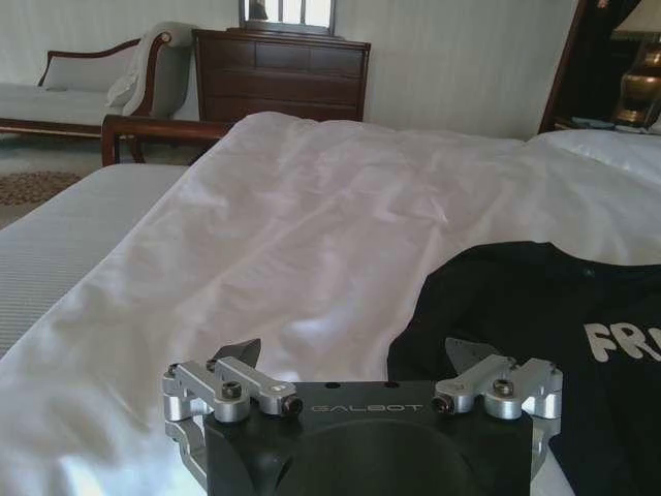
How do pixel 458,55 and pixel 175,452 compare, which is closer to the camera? Pixel 175,452
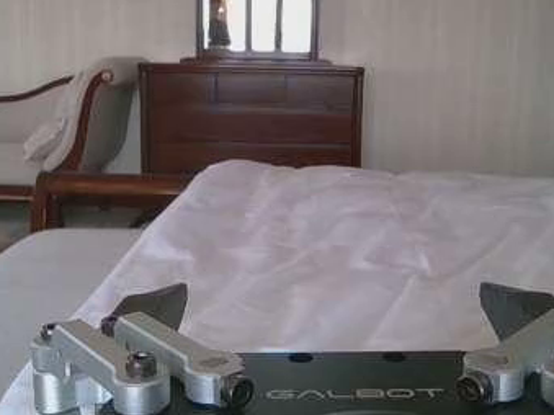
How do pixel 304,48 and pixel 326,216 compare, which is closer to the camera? Pixel 326,216
